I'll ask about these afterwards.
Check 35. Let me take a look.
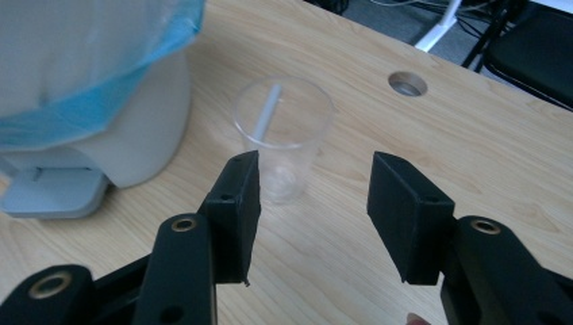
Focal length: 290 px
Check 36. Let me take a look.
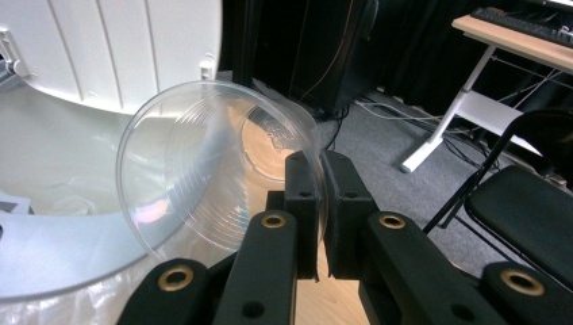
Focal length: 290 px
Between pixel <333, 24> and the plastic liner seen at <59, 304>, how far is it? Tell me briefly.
Roughly 1497 mm.
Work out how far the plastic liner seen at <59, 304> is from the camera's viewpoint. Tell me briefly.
I'd say 122 mm.
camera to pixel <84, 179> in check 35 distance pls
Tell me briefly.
232 mm from the camera.
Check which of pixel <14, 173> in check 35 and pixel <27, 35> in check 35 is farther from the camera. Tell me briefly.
Pixel <14, 173> in check 35 is deeper.
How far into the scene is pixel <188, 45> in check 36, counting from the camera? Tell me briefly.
Depth: 208 mm.
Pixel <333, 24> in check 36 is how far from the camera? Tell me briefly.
The depth is 1399 mm.
